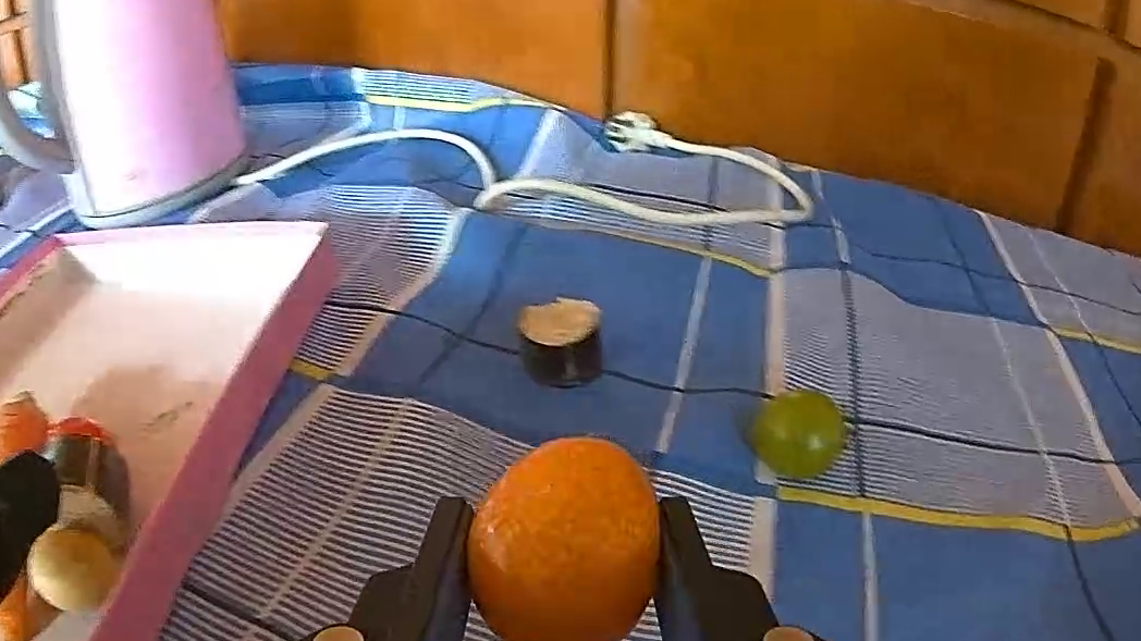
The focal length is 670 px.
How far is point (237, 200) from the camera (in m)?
0.403
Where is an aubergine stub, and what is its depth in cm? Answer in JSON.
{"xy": [562, 340], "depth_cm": 26.2}
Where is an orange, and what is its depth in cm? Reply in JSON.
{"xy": [565, 546], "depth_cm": 10.0}
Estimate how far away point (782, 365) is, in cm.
28.5
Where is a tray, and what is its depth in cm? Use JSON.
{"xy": [228, 416], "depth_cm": 20.8}
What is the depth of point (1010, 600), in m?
0.179
